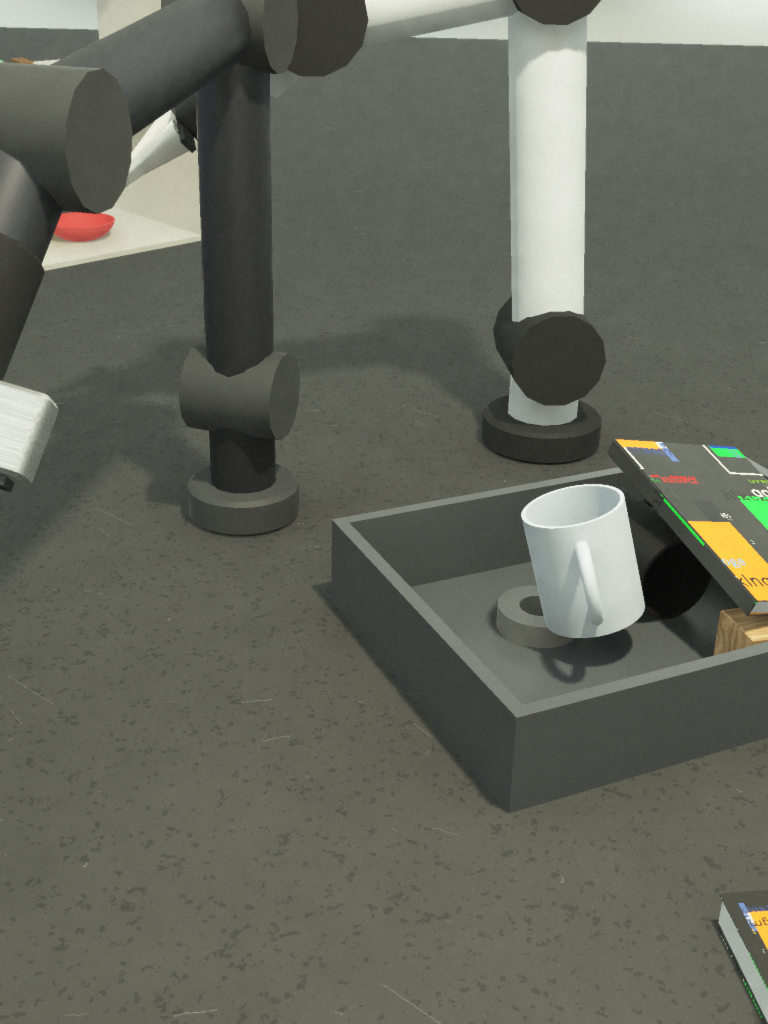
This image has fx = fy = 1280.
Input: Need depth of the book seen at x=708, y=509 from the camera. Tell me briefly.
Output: 102.1 centimetres, roughly.
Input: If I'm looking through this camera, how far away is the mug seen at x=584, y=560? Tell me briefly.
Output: Approximately 91.4 centimetres.
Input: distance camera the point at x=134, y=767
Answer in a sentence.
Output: Its depth is about 86.8 centimetres.
